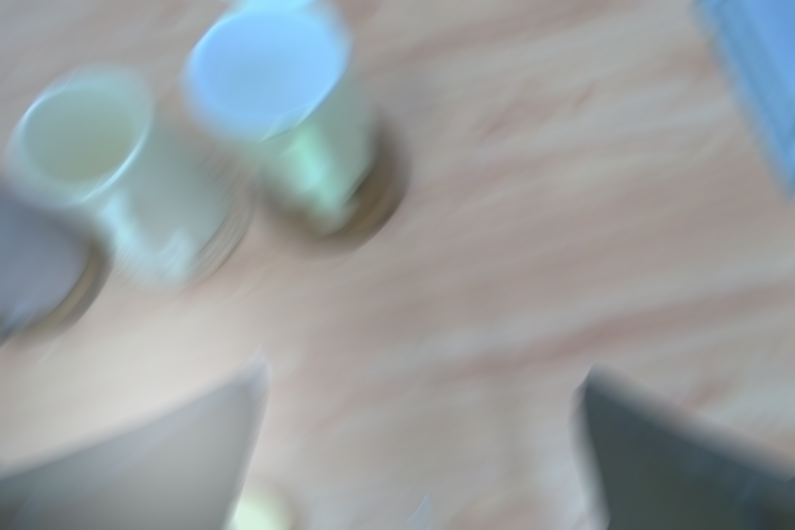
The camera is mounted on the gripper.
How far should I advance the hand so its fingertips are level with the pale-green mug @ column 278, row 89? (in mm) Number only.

221

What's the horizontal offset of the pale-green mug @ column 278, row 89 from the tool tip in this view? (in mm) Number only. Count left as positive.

+87

